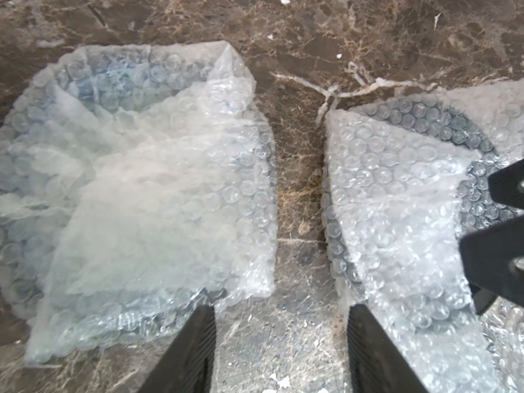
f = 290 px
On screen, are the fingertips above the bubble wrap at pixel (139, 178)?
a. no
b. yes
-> a. no
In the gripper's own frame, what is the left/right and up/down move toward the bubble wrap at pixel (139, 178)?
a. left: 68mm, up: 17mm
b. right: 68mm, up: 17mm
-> a. left: 68mm, up: 17mm
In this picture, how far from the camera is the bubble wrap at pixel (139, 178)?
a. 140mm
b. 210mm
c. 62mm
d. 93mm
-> a. 140mm
